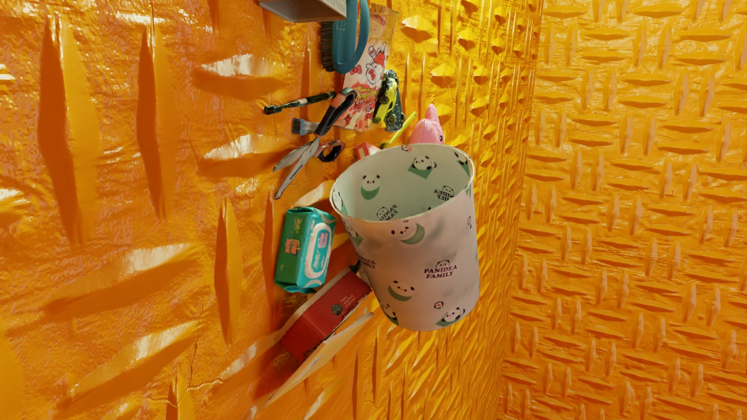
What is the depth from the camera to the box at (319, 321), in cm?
85.7
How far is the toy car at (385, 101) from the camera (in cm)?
97.8
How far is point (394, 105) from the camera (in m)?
1.028
